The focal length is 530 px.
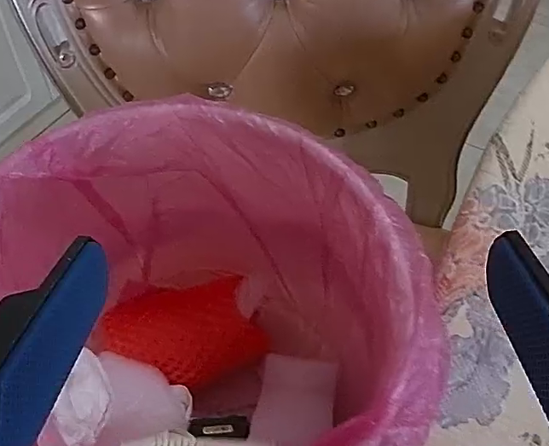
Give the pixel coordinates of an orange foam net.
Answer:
[182,330]

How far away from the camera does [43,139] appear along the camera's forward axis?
0.885ft

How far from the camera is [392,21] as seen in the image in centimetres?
43.8

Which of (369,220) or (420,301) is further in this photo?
(369,220)

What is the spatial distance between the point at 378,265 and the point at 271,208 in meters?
0.107

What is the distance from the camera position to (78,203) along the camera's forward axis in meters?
0.309

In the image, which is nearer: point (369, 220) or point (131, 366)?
point (369, 220)

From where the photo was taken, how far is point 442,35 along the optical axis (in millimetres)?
463

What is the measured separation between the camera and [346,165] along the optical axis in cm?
24.8

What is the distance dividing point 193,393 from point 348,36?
32.9cm

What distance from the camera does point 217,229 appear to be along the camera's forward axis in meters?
0.355

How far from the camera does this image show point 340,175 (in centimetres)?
24.7

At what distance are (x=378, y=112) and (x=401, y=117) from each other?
27mm

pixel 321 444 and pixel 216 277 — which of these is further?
pixel 216 277

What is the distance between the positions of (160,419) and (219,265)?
12.1cm

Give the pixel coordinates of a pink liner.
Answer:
(160, 155)

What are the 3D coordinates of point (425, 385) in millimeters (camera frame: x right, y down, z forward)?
(54, 62, 183)

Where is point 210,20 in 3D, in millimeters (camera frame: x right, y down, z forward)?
(-58, -177, 437)

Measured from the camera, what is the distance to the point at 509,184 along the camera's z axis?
29.1 centimetres
